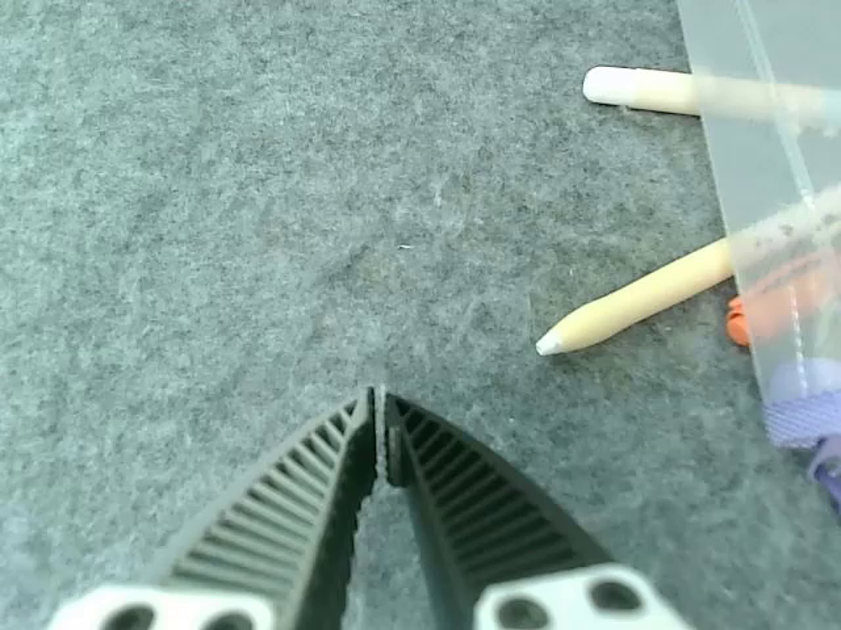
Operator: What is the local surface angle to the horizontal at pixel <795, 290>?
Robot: 7°
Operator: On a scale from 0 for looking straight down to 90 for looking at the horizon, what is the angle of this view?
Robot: 21°
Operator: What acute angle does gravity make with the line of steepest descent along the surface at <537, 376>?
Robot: 90°
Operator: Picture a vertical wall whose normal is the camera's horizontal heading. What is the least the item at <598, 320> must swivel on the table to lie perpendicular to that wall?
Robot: 61°
